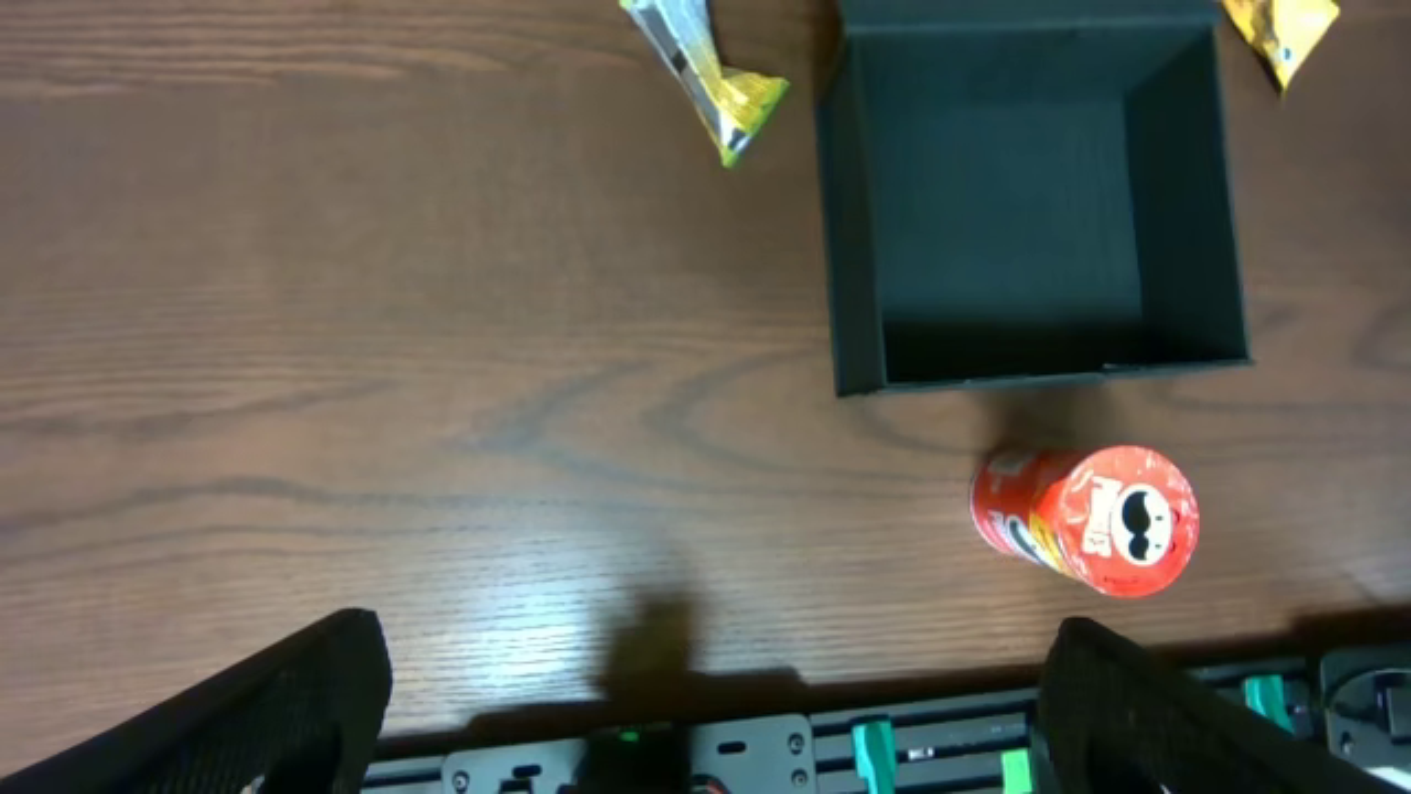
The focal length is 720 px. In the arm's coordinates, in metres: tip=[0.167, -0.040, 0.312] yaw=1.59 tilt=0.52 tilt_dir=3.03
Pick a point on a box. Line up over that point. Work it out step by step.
Box: at (1037, 261)
Where the gripper would land: (667, 486)
Offset right in the picture ≈ 0.224 m
Offset up in the picture ≈ 0.139 m
Picture right, in the arm's axes = (cos(yaw), sin(yaw)) = (cos(1.59), sin(1.59)) = (-0.019, 1.000)
Picture up, in the arm's axes = (-sin(yaw), cos(yaw)) = (-1.000, -0.019)
Move = offset right × picture right + offset up × picture up = 0.224 × (-0.019, 1.000) + 0.139 × (-1.000, -0.019) = (-0.143, 0.221) m
New position = tip + move = (0.167, -0.040) + (-0.143, 0.221) = (0.024, 0.181) m
Distance to move = √((-0.143)² + 0.221²) = 0.263 m
Lined up to begin with (within 0.02 m)? 0.263 ≥ 0.02, so no
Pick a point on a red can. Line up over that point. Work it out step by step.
Red can: at (1090, 514)
Where the gripper would land: (667, 486)
Offset right in the picture ≈ 0.197 m
Offset up in the picture ≈ -0.006 m
Picture right, in the arm's axes = (cos(yaw), sin(yaw)) = (cos(1.59), sin(1.59)) = (-0.019, 1.000)
Picture up, in the arm's axes = (-sin(yaw), cos(yaw)) = (-1.000, -0.019)
Move = offset right × picture right + offset up × picture up = 0.197 × (-0.019, 1.000) + (-0.006) × (-1.000, -0.019) = (0.002, 0.197) m
New position = tip + move = (0.167, -0.040) + (0.002, 0.197) = (0.169, 0.157) m
Distance to move = √(0.002² + 0.197²) = 0.197 m
Lined up to begin with (within 0.02 m)? 0.197 ≥ 0.02, so no
